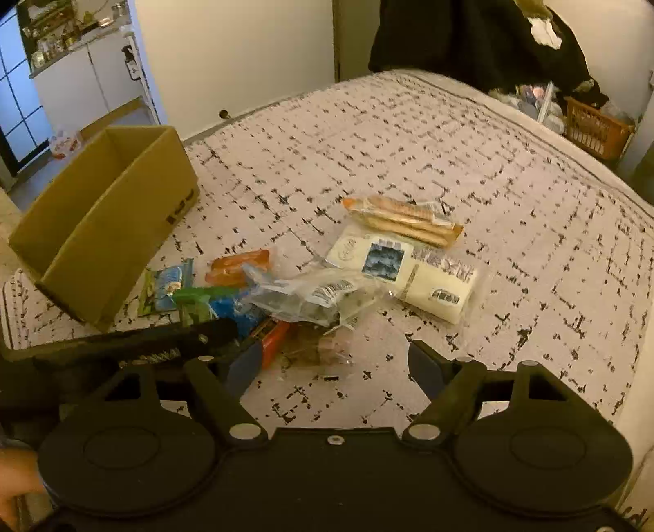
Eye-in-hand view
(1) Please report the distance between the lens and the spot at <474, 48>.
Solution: 406 millimetres
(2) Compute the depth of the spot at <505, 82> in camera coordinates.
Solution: 443 millimetres
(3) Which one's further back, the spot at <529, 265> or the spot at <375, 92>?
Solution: the spot at <375, 92>
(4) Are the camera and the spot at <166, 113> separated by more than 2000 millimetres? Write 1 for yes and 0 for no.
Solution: 0
